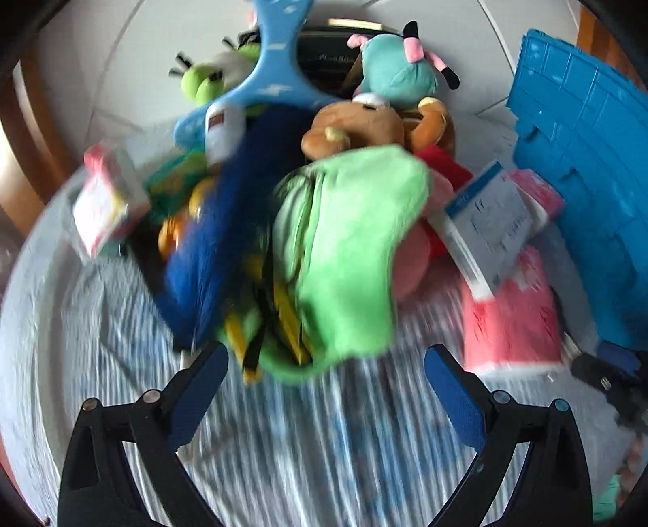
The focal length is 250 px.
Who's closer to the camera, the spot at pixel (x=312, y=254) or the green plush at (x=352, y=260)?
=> The green plush at (x=352, y=260) is nearer the lens.
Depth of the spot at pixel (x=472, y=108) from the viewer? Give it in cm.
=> About 48.5 cm.
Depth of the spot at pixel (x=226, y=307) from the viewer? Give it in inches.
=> I'd say 6.4 in.
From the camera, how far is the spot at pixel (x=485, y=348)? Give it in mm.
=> It's about 144 mm away.
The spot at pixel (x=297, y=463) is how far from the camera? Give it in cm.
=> Looks like 13.9 cm.
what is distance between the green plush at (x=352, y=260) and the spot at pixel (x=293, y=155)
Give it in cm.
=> roughly 15.0 cm
